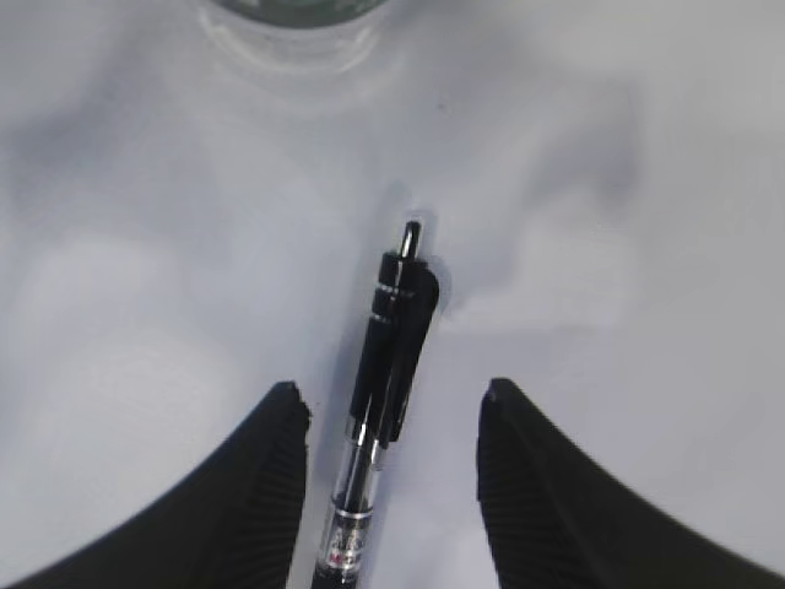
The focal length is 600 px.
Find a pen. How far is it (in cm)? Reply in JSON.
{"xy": [383, 406], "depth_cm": 15.5}
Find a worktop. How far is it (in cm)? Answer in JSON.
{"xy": [637, 307], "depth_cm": 16.8}
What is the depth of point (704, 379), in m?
0.175
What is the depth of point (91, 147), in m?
0.143
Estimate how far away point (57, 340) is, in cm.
14.8
